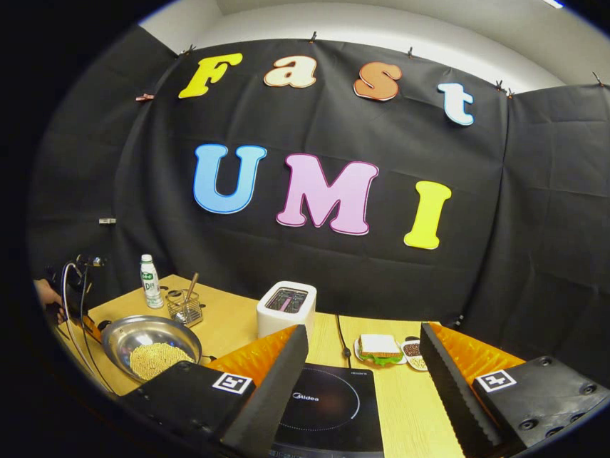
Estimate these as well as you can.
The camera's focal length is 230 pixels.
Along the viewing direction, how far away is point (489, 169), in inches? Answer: 31 inches
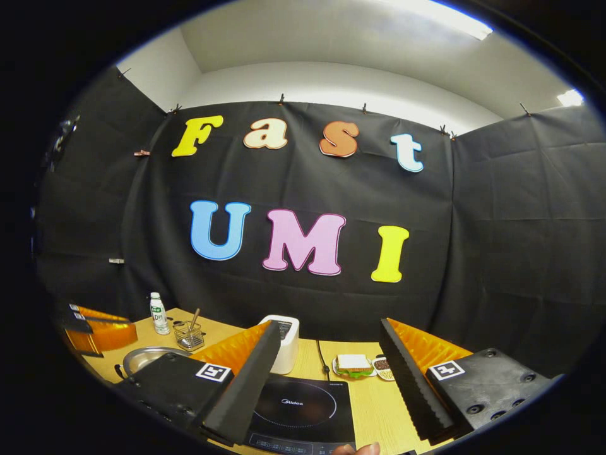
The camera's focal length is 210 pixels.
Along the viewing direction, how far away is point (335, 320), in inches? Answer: 35 inches
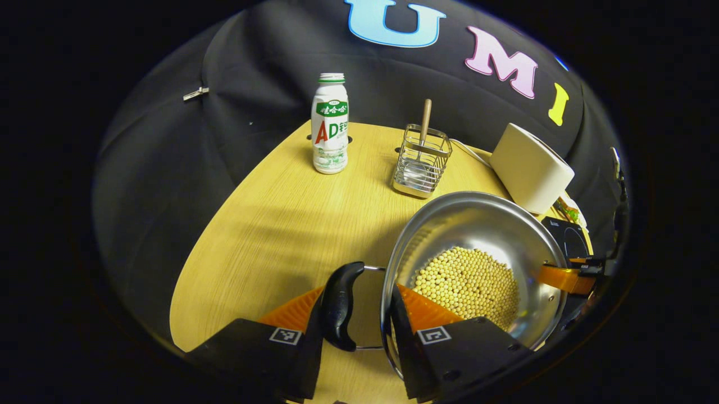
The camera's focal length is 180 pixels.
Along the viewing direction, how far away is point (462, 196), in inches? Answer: 8 inches
